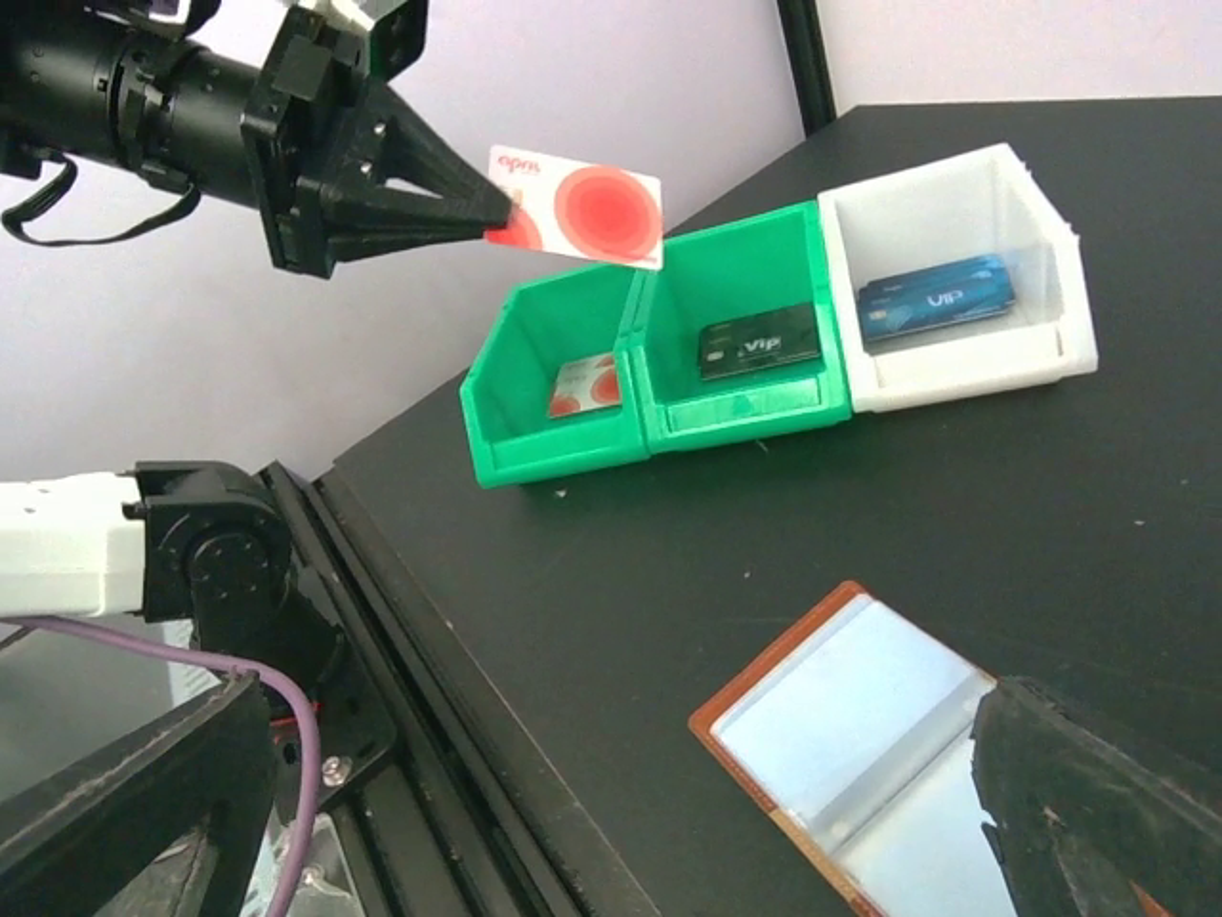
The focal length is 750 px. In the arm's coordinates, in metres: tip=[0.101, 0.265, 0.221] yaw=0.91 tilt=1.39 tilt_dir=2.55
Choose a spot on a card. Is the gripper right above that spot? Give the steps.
Card: at (587, 211)
Going straight down, the gripper lands: below the picture
Offset right in the picture: about -0.026 m
Offset up in the picture: about 0.295 m
Picture right, in the arm's axes = (cos(yaw), sin(yaw)) = (cos(0.91), sin(0.91)) = (0.614, 0.790)
Picture up, in the arm's axes = (-sin(yaw), cos(yaw)) = (-0.790, 0.614)
Move = offset right * picture right + offset up * picture up = -0.026 * (0.614, 0.790) + 0.295 * (-0.790, 0.614) = (-0.249, 0.161) m
Goal = tip + move = (0.101, 0.265) + (-0.249, 0.161) = (-0.148, 0.426) m
Distance to move = sqrt((-0.249)^2 + 0.161^2) = 0.297 m
Lined up (within 0.02 m)? 0.297 >= 0.02, so no
